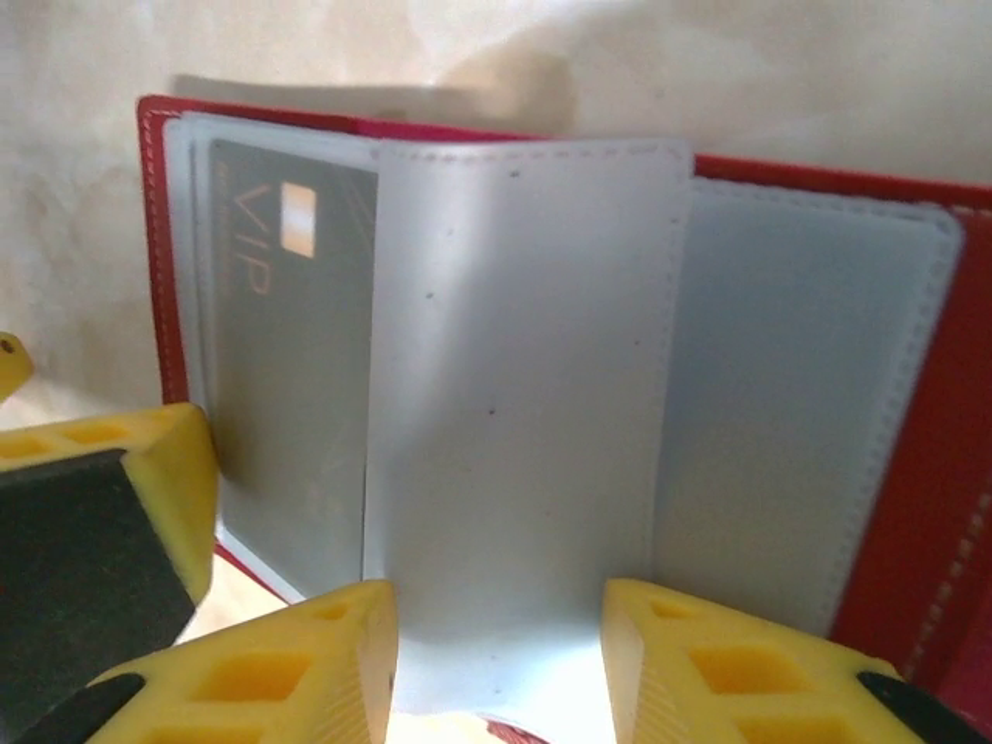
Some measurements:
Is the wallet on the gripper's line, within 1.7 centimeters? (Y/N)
N
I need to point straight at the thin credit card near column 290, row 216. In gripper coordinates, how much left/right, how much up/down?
left by 3.8 centimeters; up by 5.1 centimeters
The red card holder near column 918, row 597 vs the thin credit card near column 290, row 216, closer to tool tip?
the red card holder
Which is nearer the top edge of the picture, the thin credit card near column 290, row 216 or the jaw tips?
the thin credit card near column 290, row 216
